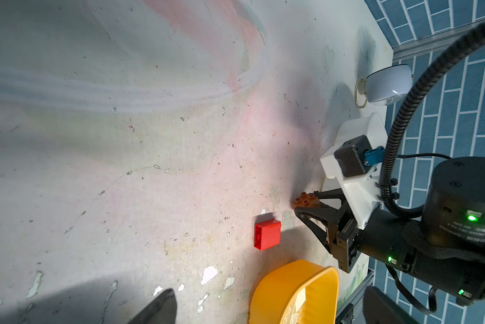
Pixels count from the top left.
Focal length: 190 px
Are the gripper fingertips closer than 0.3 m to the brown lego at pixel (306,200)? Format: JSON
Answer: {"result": true}
